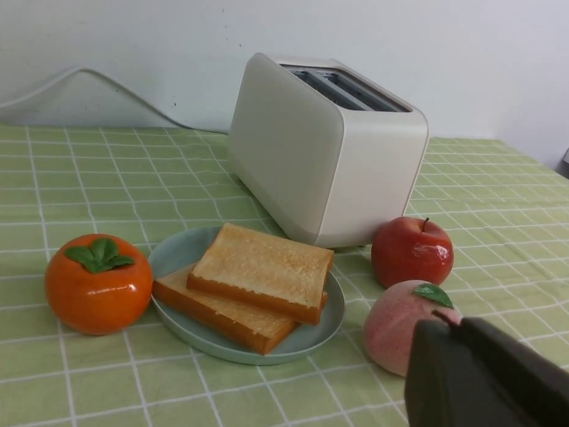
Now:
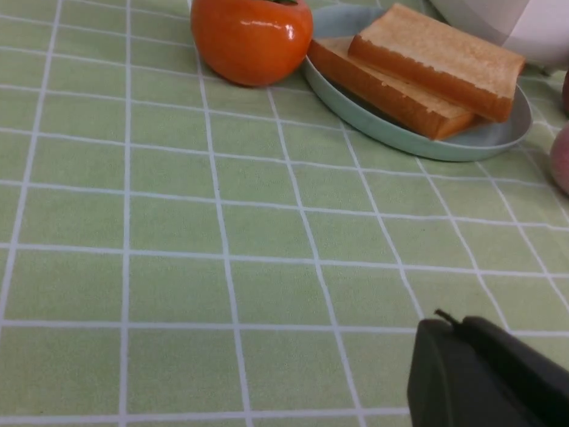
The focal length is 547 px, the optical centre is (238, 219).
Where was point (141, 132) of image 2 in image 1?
[7, 414]
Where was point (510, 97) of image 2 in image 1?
[316, 304]
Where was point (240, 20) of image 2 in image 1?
[86, 292]
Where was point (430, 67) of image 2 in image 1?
[251, 291]
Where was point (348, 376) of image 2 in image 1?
out of view
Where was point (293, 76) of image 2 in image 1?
[143, 315]
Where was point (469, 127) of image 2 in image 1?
[294, 330]
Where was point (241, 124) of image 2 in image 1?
[100, 376]
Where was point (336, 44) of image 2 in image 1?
[175, 279]
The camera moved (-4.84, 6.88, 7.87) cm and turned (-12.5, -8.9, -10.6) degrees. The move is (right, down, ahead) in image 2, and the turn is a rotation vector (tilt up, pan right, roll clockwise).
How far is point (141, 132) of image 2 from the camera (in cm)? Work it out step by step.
In image 1: (7, 414)
Lens distortion: small
With the camera's turn undone = (7, 414) rotated by (12.5, 8.9, 10.6) degrees = (91, 248)
Parallax in y = 248 - 132 = 116 px
Pixels from centre = 248 - 219 = 29 px
Depth = (focal length × move down - pixels from centre × move ahead) / parallax = (547 × 6.88 - 29 × 7.87) / 116 = (3763.36 - 228.23) / 116 = 3535.13 / 116 = 30.5 cm
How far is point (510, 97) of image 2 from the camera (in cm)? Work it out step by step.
In image 1: (316, 304)
Lens distortion: small
With the camera's turn undone = (316, 304) rotated by (12.5, 8.9, 10.6) degrees = (397, 206)
Parallax in x = 397 - 510 = -113 px
Pixels from centre = 397 - 238 = 159 px
Depth = (focal length × move right - pixels from centre × move ahead) / parallax = (547 × (-4.84) - 159 × 7.87) / (-113) = (-2647.48 - 1251.33) / (-113) = -3898.81 / (-113) = 34.5 cm
